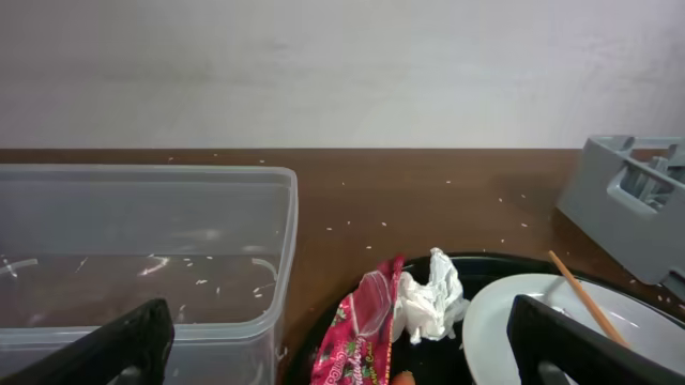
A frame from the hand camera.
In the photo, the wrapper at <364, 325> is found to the right of the gripper.
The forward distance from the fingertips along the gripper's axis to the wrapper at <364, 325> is 12.9 cm.
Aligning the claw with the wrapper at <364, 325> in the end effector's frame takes 1.7 cm to the right and 14.2 cm down.
